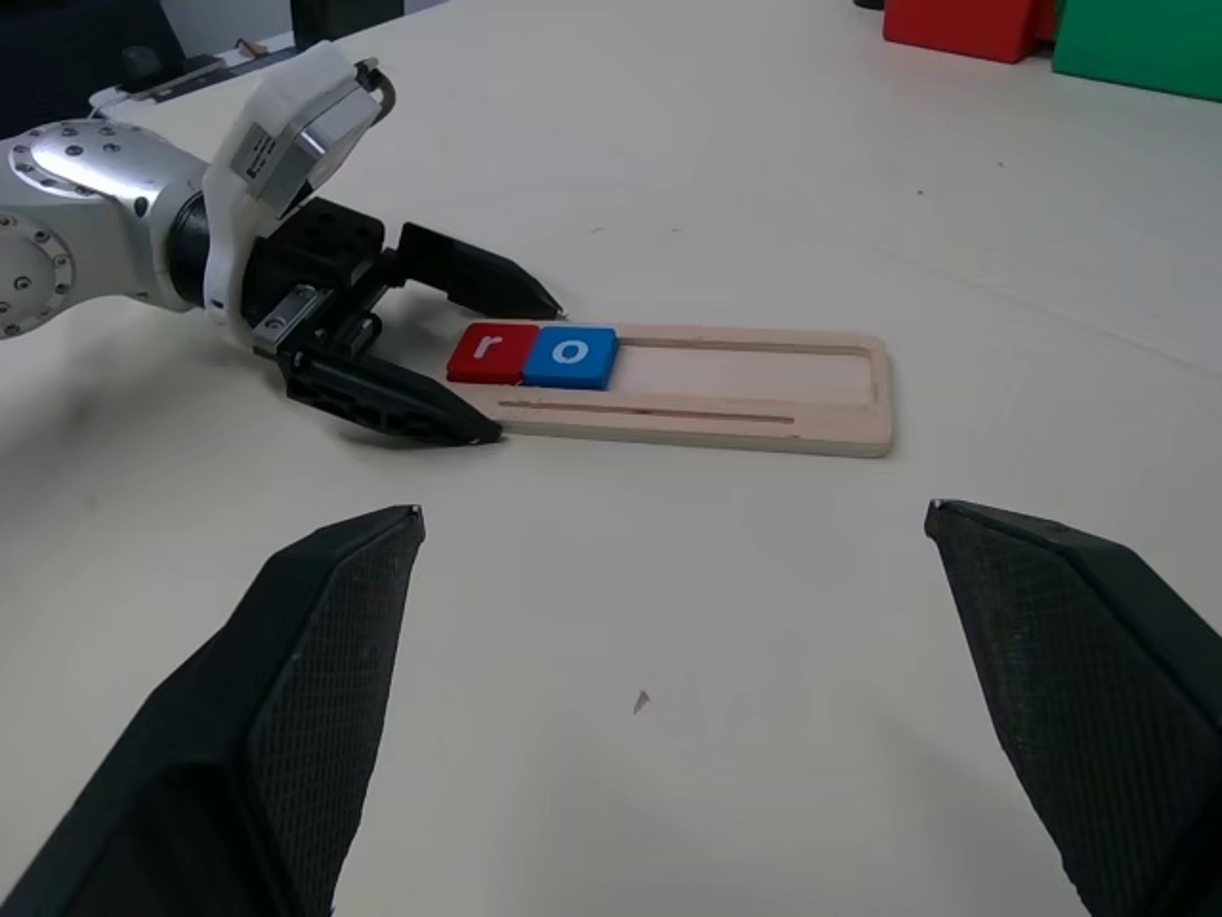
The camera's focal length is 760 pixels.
Operator: Find the depth of the blue tile seen at (569, 354).
Robot: That's 0.282 m.
Operator: open gripper how much for the blue tile seen at (569, 354)?
Robot: roughly 0.032 m
